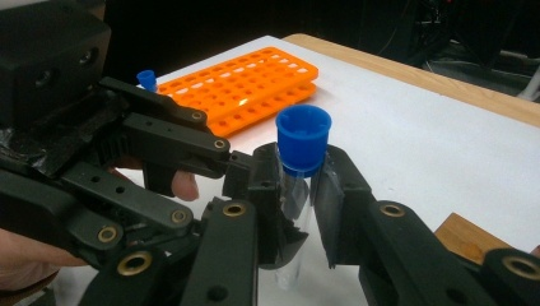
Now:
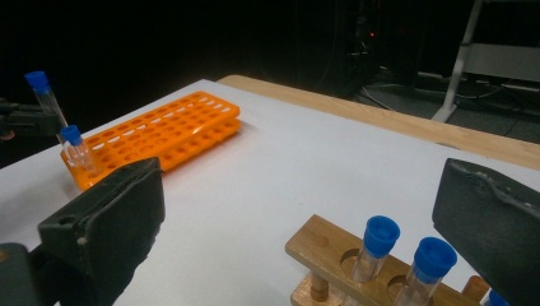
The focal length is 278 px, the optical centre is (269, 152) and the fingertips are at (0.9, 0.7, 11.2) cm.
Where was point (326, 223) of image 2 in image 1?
[474, 228]
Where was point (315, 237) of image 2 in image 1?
[461, 244]
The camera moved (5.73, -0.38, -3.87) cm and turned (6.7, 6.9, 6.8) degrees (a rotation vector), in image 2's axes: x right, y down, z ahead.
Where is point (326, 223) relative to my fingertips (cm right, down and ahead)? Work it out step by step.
Same point in image 1: (474, 228)
Lens distortion: small
Corrected for the turn = (474, 228) rotated by (-6.7, -6.9, -6.8) degrees = (441, 234)
Parallax in x = 441 - 326 = 115 px
Pixels from centre = 441 - 269 = 172 px
Depth = (focal length * move right - pixels from centre * move ahead) / parallax = (278 * 5.73 - 172 * (-3.87)) / 115 = (1592.94 - (-665.64)) / 115 = 2258.58 / 115 = 19.6 cm
Right of the camera = (x - centre x) * depth / focal length = (326 - 269) * 19.6 / 278 = 4.0 cm
Down from the camera = (y - centre y) * depth / focal length = (223 - 152) * 19.6 / 278 = 5.0 cm
Offset = (right, down, depth) - fingertips = (4.0, 5.0, 19.6) - (0.9, 0.7, 11.2) = (3.1, 4.3, 8.4) cm
Would closing now pinch that exact spot? no
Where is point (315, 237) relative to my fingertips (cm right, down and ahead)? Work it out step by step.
Same point in image 1: (461, 244)
Lens distortion: small
Corrected for the turn = (461, 244) rotated by (-6.7, -6.9, -6.8) degrees = (432, 252)
Parallax in x = 432 - 315 = 117 px
Pixels from centre = 432 - 269 = 163 px
Depth = (focal length * move right - pixels from centre * move ahead) / parallax = (278 * 5.73 - 163 * (-3.87)) / 117 = (1592.94 - (-630.81)) / 117 = 2223.75 / 117 = 19.0 cm
Right of the camera = (x - centre x) * depth / focal length = (315 - 269) * 19.0 / 278 = 3.1 cm
Down from the camera = (y - centre y) * depth / focal length = (237 - 152) * 19.0 / 278 = 5.8 cm
Offset = (right, down, depth) - fingertips = (3.1, 5.8, 19.0) - (0.9, 0.7, 11.2) = (2.2, 5.1, 7.8) cm
Would closing now pinch that exact spot? no
